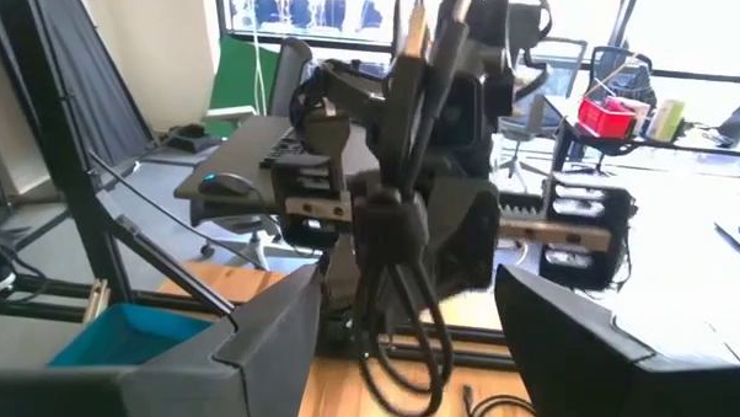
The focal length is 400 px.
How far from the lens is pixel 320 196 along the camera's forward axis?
23.8 centimetres

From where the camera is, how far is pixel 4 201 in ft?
8.142

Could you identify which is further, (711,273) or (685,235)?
(685,235)

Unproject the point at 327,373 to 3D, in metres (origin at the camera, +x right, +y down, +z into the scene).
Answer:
(-0.068, 0.266, 0.639)

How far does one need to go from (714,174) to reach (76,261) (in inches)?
201.35

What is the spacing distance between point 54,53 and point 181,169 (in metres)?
2.858

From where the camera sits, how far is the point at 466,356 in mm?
671

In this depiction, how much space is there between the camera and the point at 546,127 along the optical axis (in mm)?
2938

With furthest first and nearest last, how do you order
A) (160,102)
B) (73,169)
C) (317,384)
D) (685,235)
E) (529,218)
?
(160,102) → (685,235) → (317,384) → (73,169) → (529,218)

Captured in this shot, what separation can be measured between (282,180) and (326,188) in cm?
2.8

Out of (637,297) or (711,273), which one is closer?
(637,297)

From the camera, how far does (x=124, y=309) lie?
0.652 metres

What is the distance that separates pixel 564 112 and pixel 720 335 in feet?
4.722

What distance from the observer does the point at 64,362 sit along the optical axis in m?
0.563

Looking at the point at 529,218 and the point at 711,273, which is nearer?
the point at 529,218

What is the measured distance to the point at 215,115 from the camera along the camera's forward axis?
6.499 ft

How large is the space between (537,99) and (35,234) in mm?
3387

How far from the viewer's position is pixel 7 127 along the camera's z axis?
8.023 feet

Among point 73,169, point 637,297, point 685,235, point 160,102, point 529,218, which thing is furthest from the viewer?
point 160,102

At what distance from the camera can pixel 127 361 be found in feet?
2.036

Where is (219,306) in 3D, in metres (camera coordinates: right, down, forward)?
(-0.243, 0.159, 0.644)

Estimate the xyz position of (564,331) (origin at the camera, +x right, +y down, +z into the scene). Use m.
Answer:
(0.036, 0.023, 0.072)

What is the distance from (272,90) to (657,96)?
2030 millimetres
